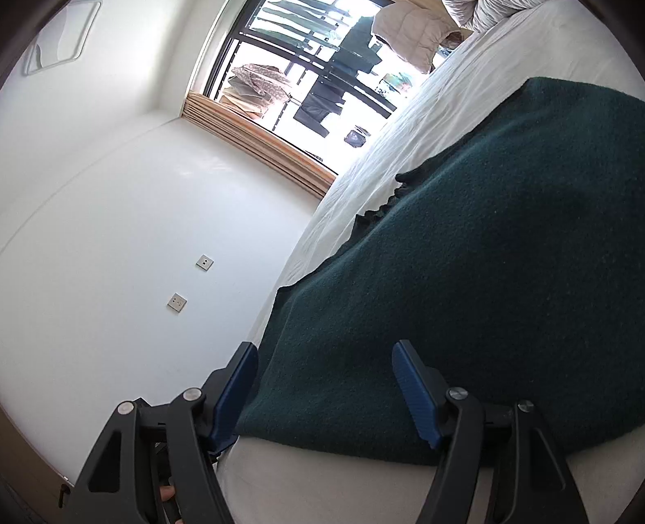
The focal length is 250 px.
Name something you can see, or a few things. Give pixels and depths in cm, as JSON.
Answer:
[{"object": "white wall", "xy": [120, 240], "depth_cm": 125.3}]

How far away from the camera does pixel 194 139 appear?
2.066m

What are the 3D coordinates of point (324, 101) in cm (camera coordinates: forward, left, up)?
(297.3, -2.8, 223.5)

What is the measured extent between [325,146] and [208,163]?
1.838 metres

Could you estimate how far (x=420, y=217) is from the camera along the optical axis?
0.622 feet

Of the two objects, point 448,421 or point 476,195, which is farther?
point 476,195

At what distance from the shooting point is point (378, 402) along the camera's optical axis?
0.118 m

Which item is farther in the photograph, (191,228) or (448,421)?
(191,228)

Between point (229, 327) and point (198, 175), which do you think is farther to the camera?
point (198, 175)

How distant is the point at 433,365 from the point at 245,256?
170.2 cm

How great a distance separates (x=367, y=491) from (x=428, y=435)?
59 millimetres

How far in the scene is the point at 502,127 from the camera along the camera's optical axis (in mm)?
143

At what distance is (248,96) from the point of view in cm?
255.6

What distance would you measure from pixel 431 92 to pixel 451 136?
519 mm

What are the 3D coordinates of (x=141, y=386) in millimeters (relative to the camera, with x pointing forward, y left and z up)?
(928, 941, -620)

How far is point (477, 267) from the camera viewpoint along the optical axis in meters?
0.112

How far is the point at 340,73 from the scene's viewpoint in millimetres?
1864

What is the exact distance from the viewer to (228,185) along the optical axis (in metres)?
1.980
